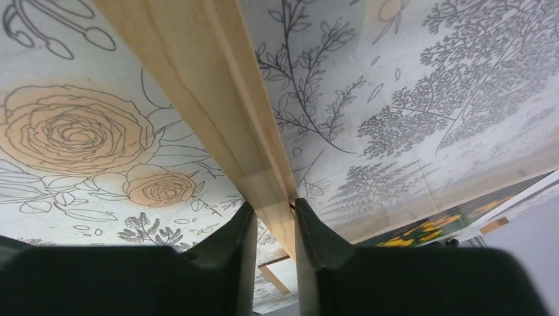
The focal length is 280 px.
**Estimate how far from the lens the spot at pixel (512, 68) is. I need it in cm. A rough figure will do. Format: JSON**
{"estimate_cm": 12}

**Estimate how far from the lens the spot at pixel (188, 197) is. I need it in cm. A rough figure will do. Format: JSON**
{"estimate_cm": 13}

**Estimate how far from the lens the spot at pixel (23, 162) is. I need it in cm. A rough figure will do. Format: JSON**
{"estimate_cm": 8}

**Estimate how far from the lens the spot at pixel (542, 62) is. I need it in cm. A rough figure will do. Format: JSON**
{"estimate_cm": 12}

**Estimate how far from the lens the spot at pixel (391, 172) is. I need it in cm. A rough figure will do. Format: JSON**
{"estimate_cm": 18}

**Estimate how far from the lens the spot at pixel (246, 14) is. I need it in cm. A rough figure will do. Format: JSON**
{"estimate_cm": 6}

